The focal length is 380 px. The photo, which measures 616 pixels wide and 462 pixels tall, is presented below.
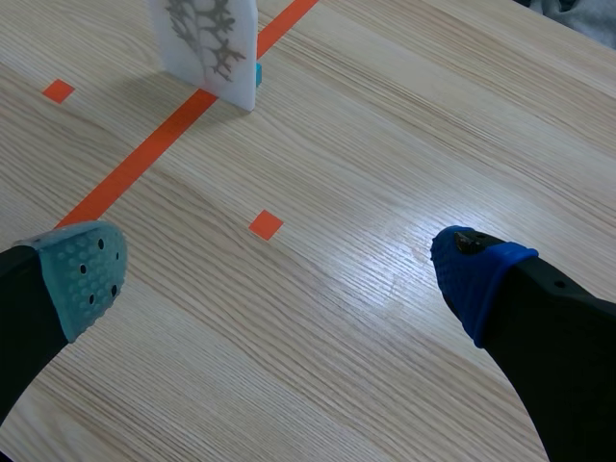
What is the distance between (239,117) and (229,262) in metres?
0.13

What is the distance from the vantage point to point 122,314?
0.26m

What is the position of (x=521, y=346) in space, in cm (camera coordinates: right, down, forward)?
(4.5, 2.6, 8.2)

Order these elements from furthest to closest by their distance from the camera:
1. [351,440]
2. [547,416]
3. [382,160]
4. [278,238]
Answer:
[382,160], [278,238], [351,440], [547,416]

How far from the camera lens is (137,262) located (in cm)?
27.2

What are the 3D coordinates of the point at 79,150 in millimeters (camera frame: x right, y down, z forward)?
(-189, -64, 301)

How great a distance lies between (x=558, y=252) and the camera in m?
0.31

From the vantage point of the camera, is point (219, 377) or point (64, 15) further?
point (64, 15)

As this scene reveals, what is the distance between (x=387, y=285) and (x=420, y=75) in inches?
8.54

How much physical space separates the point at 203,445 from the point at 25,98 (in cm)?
31.2

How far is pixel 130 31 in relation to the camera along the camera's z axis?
13.91 inches

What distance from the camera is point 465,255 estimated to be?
97 mm

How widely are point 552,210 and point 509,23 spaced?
0.747 feet

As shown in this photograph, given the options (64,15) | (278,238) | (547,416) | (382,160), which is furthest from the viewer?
(64,15)

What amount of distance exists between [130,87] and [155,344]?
8.81 inches

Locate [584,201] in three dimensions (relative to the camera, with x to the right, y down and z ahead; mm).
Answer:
(242, -25, 332)

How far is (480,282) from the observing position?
91mm

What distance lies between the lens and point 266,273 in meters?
0.28

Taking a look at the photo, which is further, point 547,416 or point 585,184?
point 585,184

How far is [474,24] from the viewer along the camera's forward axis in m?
0.41

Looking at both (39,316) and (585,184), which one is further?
(585,184)

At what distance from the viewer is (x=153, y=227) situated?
283 millimetres

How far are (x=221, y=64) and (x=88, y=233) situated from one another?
240mm
